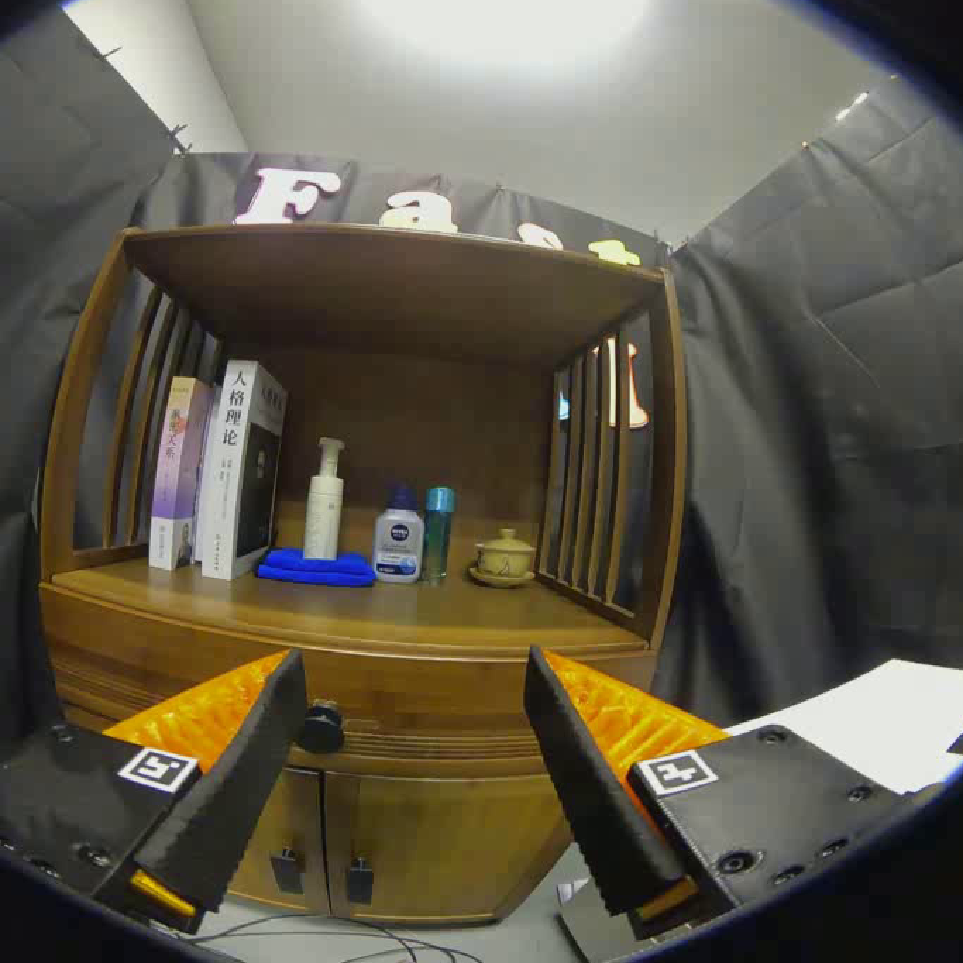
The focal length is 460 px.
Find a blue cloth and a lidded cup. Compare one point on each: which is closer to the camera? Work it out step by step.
Blue cloth: at (316, 567), depth ≈ 50.6 cm
Lidded cup: at (504, 557), depth ≈ 58.3 cm
Comparison: 50.6 < 58.3
Answer: blue cloth
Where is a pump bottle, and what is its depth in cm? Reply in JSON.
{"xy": [324, 501], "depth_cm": 56.9}
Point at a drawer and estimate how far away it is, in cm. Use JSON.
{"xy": [418, 681], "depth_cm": 31.0}
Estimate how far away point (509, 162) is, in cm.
156.6
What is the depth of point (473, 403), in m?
0.709
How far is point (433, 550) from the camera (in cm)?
59.0
